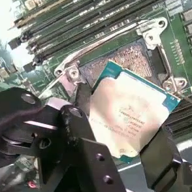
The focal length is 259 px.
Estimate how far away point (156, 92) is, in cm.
13.8
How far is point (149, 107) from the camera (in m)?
0.140
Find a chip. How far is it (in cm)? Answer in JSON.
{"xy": [127, 115], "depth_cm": 14.2}
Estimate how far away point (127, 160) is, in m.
0.161
